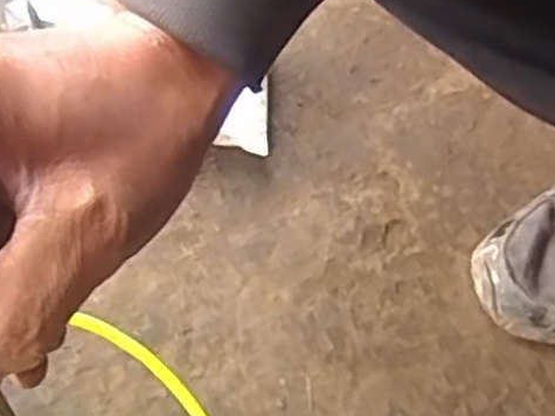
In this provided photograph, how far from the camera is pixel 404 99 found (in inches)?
26.24

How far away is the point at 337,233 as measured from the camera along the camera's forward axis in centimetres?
59.3

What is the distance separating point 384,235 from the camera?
598 millimetres

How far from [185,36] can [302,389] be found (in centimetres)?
31.8

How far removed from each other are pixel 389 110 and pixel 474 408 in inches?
9.28

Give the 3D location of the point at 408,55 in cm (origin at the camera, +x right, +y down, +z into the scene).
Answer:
(10.6, -12.5, 68.8)

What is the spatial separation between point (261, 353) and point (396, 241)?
131 mm

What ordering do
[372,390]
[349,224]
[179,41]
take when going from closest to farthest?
[179,41]
[372,390]
[349,224]

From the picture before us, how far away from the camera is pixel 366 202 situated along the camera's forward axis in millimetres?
611

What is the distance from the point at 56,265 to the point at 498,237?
397 millimetres

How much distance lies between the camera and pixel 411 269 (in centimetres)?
58.7

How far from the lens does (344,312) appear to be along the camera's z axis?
0.56 m

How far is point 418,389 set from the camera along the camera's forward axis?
0.54 meters

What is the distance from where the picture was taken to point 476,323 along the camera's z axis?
0.57 meters

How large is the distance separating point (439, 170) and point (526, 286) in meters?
0.12

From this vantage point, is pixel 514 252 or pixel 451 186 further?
pixel 451 186

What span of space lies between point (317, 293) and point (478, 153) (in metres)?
0.18

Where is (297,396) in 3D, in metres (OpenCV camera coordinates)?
(0.012, 0.116, 0.526)

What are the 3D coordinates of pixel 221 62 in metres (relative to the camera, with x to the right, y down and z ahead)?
(-0.018, -0.047, 0.268)

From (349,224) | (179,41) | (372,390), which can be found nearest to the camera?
(179,41)

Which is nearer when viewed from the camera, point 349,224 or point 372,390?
point 372,390

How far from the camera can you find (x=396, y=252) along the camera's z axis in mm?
592

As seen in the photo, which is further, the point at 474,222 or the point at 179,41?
the point at 474,222
